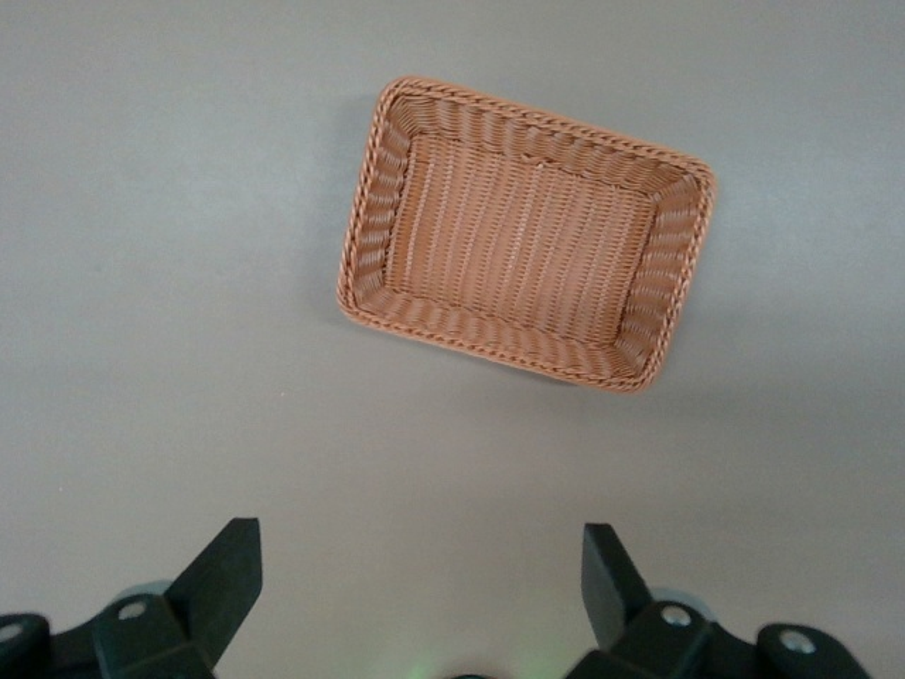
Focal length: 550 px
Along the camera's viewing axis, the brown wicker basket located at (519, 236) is 23.6 in out.
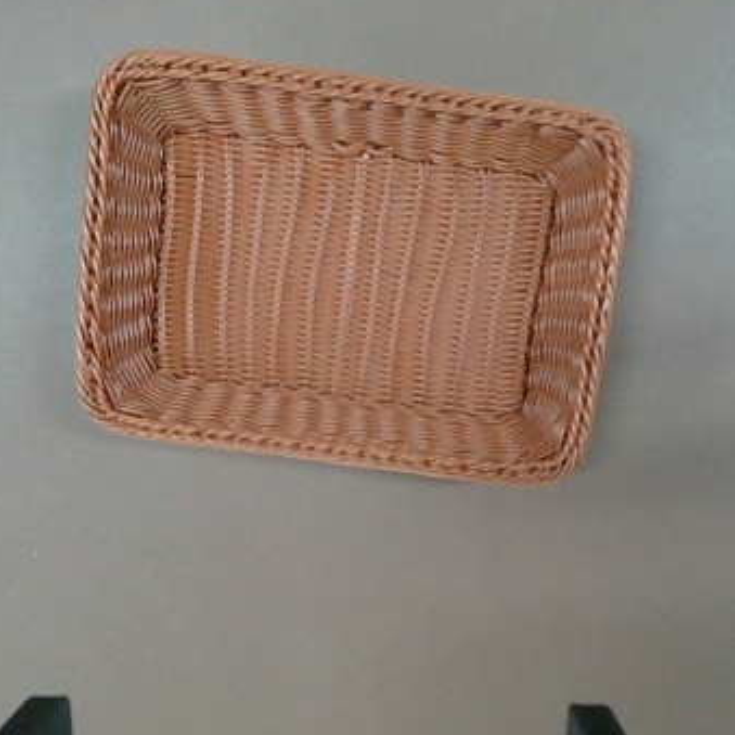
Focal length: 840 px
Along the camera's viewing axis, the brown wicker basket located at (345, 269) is 23.6 in out.
